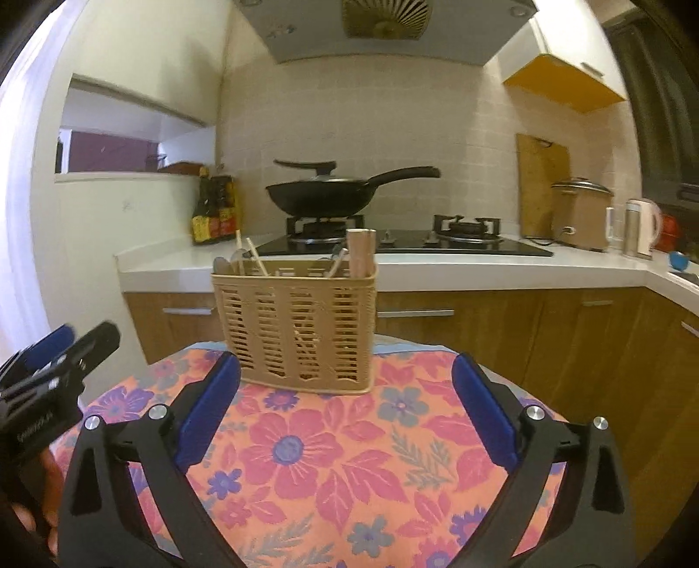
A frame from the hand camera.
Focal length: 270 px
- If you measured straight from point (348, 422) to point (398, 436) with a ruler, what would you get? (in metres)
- 0.06 metres.
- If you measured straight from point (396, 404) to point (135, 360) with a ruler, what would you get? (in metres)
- 0.69 metres.
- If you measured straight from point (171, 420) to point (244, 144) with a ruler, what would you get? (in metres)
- 1.15 metres.
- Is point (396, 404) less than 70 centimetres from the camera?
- Yes.
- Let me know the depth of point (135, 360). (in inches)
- 21 inches.
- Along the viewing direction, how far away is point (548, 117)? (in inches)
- 32 inches.
